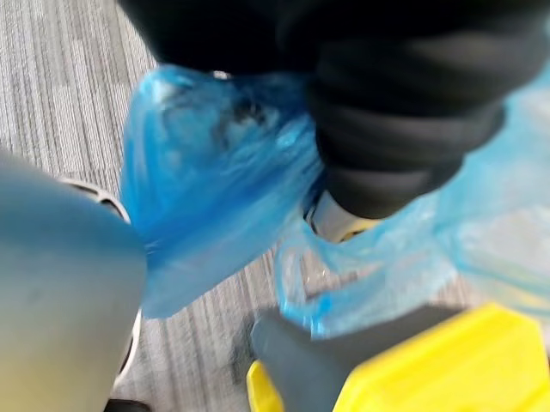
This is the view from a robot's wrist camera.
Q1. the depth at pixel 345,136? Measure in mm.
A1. Depth: 61mm.

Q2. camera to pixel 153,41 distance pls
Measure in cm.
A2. Pixel 153,41 sits about 6.6cm away.

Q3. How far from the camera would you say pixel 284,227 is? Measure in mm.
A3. 101mm or so.

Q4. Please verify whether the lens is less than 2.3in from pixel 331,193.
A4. No

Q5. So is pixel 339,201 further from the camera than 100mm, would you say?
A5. No

